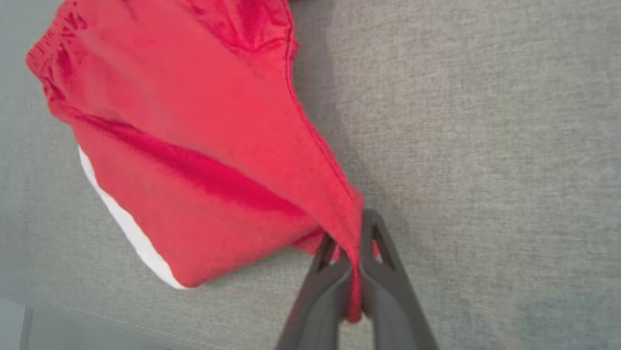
distance camera to the point at (166,121) - 6.7 inches
depth diff the point at (108,191) - the point at (617,152) - 4.1 inches
camera proximity the point at (244,22) vs the point at (77,285) - The point at (244,22)
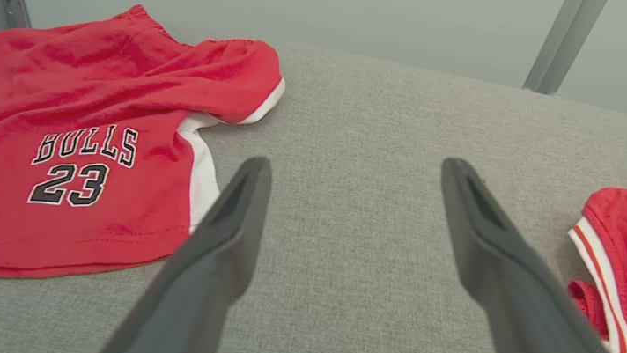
distance camera to the point at (353,102) - 15.0 inches
camera proximity the point at (67,35) vs the point at (105,293) - The point at (105,293)
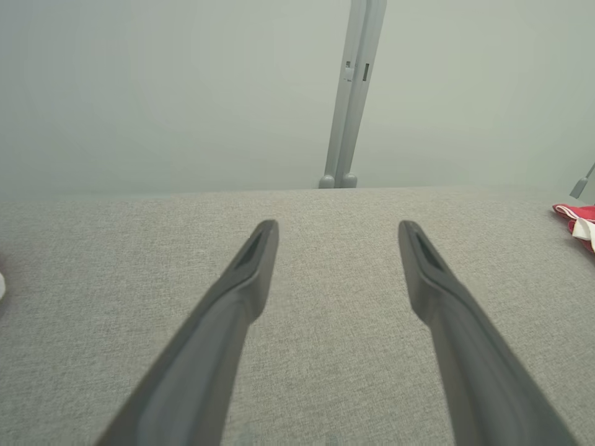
distance camera to the point at (87,109) - 21.9 inches
camera proximity the point at (18,254) vs the point at (538,269) - The point at (18,254)
